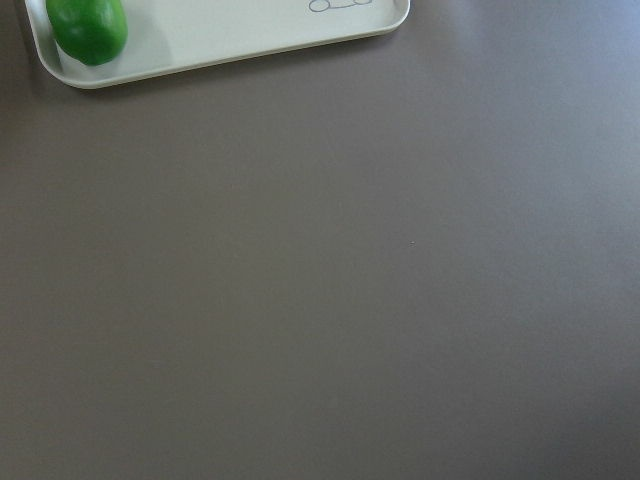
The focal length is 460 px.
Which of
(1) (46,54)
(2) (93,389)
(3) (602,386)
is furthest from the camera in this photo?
(3) (602,386)

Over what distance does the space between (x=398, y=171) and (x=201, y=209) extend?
0.534ft

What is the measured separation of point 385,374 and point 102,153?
269 mm

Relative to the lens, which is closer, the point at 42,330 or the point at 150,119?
the point at 42,330

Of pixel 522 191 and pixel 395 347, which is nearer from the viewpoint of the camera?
pixel 395 347

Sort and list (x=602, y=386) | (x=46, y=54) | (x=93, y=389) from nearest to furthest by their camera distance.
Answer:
(x=93, y=389), (x=46, y=54), (x=602, y=386)

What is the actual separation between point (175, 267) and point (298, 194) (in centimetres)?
10.9

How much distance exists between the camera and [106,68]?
352 mm

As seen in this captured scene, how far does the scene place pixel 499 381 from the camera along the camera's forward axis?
14.52 inches

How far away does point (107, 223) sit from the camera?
336mm

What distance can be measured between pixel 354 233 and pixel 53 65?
0.258 m

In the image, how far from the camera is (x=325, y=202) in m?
0.370

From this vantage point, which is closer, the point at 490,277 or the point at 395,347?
the point at 395,347

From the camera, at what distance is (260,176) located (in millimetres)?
364

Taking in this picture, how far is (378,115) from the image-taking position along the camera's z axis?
0.393 metres

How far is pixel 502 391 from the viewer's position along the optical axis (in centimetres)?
36.8

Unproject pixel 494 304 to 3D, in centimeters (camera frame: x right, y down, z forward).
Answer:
(14.3, 5.1, 38.1)

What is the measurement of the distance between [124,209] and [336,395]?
0.207 metres

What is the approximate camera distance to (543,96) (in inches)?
16.90

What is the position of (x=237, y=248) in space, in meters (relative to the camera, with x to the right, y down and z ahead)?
(-0.062, 0.005, 0.350)

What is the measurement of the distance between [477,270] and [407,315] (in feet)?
0.239

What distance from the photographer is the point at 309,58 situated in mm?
391

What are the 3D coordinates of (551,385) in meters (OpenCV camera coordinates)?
(0.188, 0.117, 0.376)
